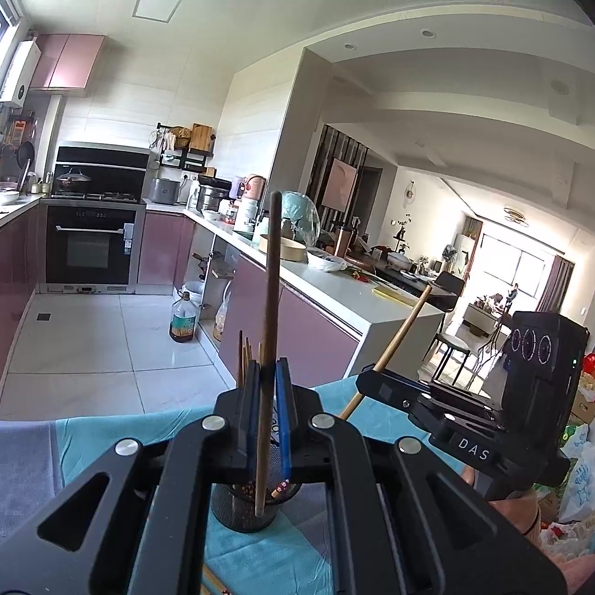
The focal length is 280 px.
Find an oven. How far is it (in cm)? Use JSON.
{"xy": [91, 244], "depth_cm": 189.8}
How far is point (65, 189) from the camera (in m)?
1.71
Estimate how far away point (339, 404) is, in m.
0.50
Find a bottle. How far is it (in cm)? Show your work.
Position in the image: (182, 325)
Opposite edges: (180, 342), (187, 291)
Apparent size = √((187 - 180)² + (342 - 291)²) = 51 px
True size ≈ 34.9 cm
Depth = focal length × true size / apparent size = 280 × 34.9 / 51 = 191.6 cm
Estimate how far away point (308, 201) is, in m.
1.68
